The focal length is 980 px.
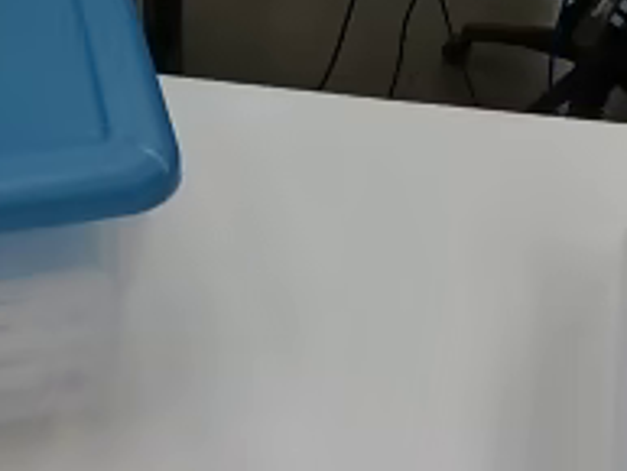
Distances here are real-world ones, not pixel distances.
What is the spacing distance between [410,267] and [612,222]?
16.0cm

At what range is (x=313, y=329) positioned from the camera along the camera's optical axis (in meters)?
0.631

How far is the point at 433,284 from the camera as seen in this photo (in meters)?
0.670

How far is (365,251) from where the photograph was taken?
684mm

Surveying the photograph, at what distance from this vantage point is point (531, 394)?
61.4 cm

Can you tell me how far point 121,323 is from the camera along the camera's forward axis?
620 millimetres

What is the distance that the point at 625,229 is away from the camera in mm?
732

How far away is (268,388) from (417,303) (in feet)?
0.403

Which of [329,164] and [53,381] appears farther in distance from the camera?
[329,164]

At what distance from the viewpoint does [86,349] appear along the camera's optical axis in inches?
20.53

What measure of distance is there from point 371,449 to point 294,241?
0.171m

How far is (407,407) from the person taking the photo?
59.7 centimetres

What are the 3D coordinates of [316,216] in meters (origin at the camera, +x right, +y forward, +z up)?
(0.002, 0.705, 0.014)

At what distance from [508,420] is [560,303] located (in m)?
0.107

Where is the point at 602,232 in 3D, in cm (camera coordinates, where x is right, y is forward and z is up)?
(20.5, 72.3, 0.2)

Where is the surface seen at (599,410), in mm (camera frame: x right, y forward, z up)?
(173, 615, -107)

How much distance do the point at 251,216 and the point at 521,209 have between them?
0.197 m

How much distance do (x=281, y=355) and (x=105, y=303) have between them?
151 millimetres

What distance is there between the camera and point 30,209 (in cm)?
42.2
